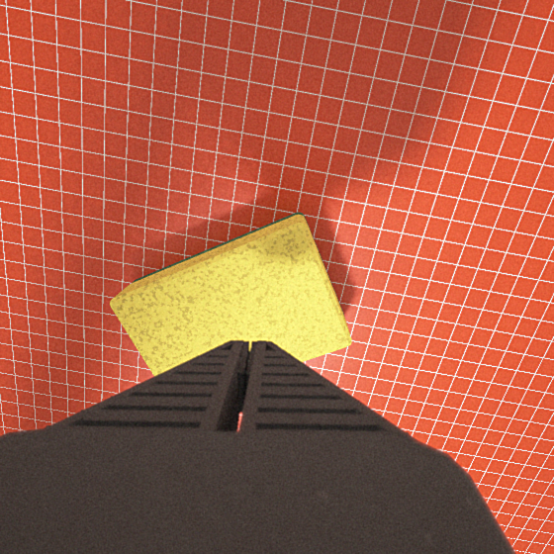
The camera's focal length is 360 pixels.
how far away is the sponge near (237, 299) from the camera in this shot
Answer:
17.1 cm
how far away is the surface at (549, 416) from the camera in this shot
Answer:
22.2 cm
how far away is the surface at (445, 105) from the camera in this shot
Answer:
16.6 cm
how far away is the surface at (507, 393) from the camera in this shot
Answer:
21.8 cm
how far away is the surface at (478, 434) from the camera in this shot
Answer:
22.9 cm
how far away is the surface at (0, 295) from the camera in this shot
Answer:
21.0 cm
